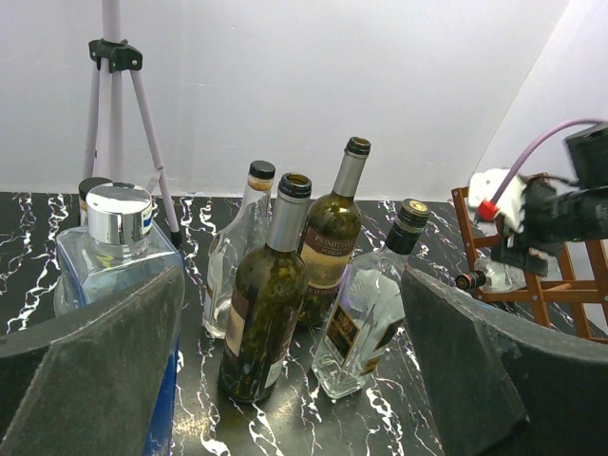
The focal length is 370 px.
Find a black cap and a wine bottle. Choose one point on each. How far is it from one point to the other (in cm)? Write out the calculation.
Black cap: at (262, 170), depth: about 40.5 cm
Wine bottle: at (269, 290), depth: about 35.4 cm
Difference in the image plane: about 12.2 cm
Depth difference = 40.5 - 35.4 = 5.1 cm
Distance = sqrt(difference in the image plane^2 + depth difference^2) = sqrt(12.2^2 + 5.1^2) = 13.2 cm
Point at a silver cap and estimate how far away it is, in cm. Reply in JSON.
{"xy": [119, 206], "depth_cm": 20.3}
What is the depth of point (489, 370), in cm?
8.4
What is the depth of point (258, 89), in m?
0.731
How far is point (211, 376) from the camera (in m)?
0.469
